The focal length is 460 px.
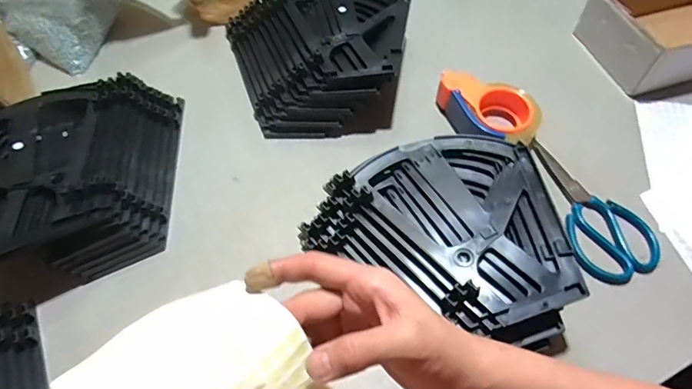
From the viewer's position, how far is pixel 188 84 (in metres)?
0.748

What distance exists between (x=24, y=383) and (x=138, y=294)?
0.140 meters

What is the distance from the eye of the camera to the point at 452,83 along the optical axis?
2.193ft

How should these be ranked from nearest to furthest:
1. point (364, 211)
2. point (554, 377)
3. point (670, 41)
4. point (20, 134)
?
point (554, 377) < point (364, 211) < point (20, 134) < point (670, 41)

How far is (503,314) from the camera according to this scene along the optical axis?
45.6 centimetres

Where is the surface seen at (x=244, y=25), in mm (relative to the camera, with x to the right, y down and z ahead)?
(-169, -282, 775)

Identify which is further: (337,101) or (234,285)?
(337,101)

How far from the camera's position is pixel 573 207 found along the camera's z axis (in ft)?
1.984

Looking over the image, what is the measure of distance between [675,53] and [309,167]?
527 millimetres

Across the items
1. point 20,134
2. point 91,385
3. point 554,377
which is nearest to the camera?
point 91,385

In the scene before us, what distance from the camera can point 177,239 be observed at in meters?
0.599

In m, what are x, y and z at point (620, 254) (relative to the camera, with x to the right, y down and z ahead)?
(0.334, 0.073, 0.565)

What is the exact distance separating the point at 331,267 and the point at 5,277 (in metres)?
0.498

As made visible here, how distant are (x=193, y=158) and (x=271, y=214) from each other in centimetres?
15.2

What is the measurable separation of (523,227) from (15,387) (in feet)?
1.886

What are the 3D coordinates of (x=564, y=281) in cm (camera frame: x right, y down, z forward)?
(21.9, 8.7, 46.5)

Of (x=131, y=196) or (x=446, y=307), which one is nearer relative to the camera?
(x=446, y=307)

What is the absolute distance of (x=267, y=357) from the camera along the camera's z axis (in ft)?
0.975

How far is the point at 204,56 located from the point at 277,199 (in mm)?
322

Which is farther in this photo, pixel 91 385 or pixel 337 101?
pixel 337 101

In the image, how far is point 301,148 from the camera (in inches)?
26.80

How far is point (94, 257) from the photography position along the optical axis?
56.0cm
